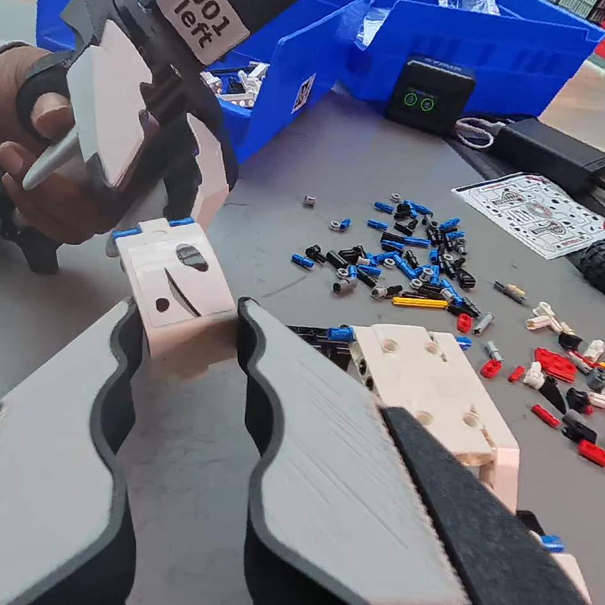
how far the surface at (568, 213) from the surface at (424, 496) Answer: 52.3cm
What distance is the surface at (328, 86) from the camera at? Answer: 63.1cm
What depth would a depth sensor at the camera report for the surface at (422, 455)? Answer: 8.9cm
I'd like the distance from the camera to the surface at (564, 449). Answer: 31.3cm
